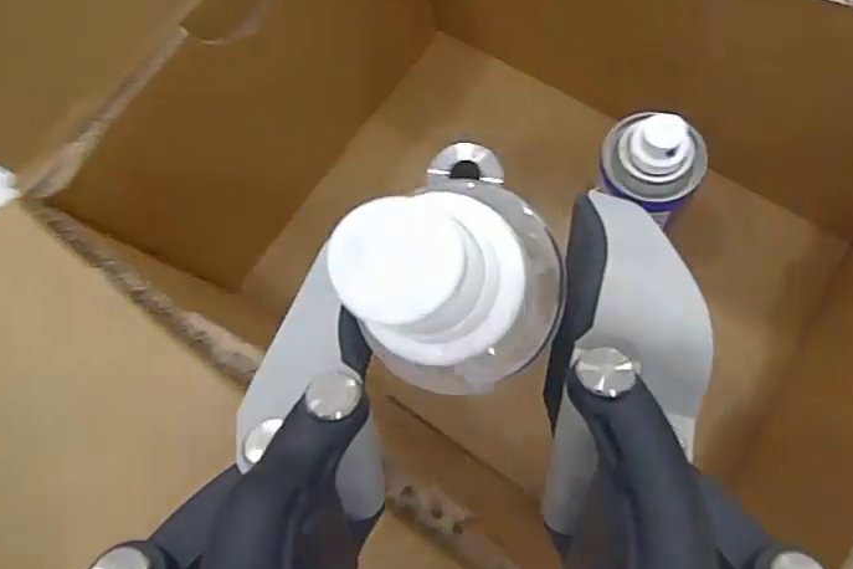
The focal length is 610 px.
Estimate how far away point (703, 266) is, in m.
0.340
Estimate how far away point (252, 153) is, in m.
0.317
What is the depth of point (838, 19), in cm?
22.0
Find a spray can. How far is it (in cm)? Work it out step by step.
Location: (658, 159)
Edges: (607, 135), (700, 184)
Size in pixels = √((700 − 607)² + (184 − 135)²) = 105 px
True size ≈ 4.5 cm
Depth = focal length × true size ÷ size in pixels = 610 × 4.5 ÷ 105 = 26.1 cm
